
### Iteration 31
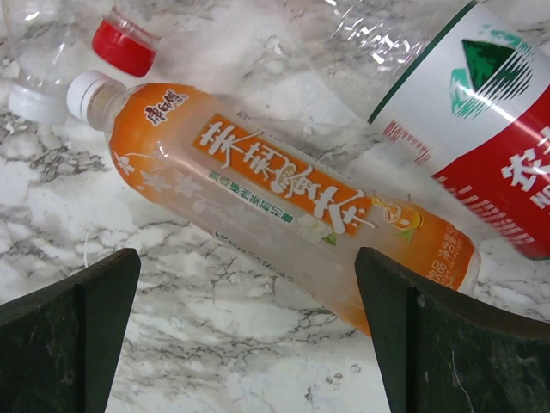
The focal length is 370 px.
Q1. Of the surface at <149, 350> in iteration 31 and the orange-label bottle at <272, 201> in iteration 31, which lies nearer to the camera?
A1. The orange-label bottle at <272, 201> in iteration 31


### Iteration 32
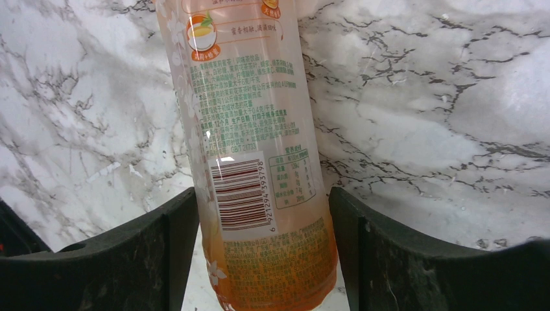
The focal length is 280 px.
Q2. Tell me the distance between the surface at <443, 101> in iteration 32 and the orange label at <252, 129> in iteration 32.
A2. Roughly 87 millimeters


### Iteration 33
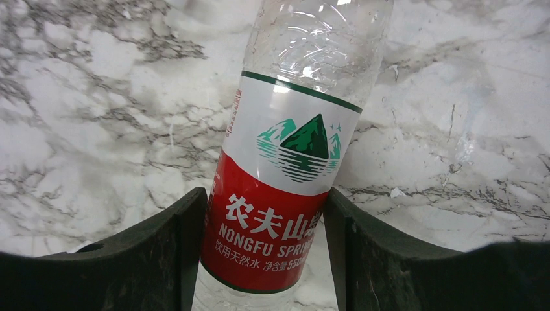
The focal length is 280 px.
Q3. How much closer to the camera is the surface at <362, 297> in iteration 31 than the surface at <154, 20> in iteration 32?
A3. 55 millimeters

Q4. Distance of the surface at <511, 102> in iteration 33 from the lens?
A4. Roughly 186 millimeters

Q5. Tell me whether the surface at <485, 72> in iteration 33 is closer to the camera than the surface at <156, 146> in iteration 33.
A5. Yep

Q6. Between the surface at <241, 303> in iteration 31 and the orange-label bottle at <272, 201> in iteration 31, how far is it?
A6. Roughly 106 millimeters

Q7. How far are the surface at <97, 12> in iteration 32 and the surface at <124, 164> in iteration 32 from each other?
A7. Roughly 127 millimeters

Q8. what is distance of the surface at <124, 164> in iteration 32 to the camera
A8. Roughly 244 millimeters

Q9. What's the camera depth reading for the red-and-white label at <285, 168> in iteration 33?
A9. Roughly 108 millimeters

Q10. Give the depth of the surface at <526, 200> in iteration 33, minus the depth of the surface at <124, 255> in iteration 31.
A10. 55 millimeters

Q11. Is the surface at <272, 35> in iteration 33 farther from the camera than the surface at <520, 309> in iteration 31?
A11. Nope

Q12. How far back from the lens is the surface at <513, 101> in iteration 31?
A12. Roughly 134 millimeters

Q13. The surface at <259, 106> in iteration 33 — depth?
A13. Roughly 106 millimeters

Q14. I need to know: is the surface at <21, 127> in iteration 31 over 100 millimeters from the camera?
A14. Yep

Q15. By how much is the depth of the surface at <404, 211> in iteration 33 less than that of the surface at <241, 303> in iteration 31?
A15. 33 millimeters

